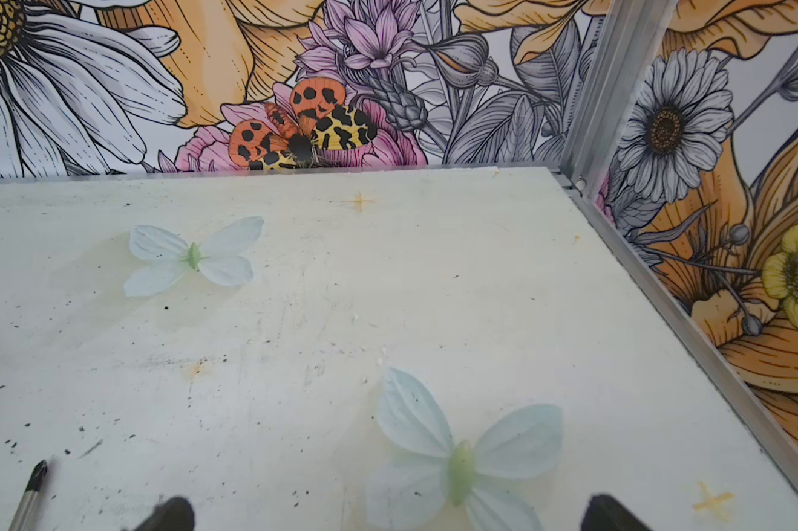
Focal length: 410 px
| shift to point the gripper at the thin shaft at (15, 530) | Left: 16.3cm, then down: 8.4cm. |
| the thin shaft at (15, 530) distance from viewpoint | 17.8cm. |
